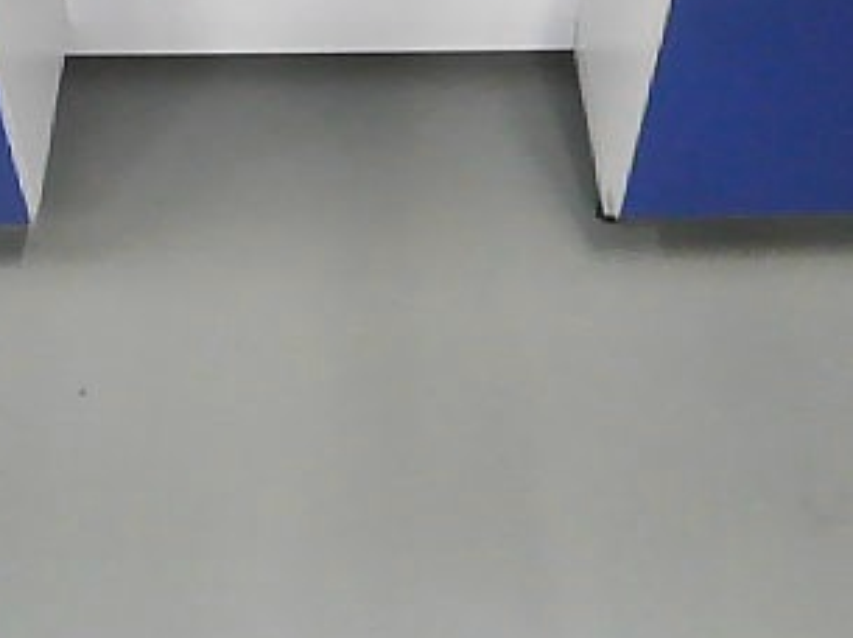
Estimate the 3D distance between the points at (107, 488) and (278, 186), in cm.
46.0
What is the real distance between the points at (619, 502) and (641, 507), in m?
0.02
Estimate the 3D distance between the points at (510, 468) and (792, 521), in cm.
29.7
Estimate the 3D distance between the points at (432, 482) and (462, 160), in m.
0.47
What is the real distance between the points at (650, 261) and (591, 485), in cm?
31.4
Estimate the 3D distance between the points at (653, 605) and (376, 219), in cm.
57.8
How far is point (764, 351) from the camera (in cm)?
155.1
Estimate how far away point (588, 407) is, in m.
1.51
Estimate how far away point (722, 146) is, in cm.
145.4
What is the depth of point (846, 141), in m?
1.47
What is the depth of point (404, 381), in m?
1.54
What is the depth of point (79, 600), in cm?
137.6
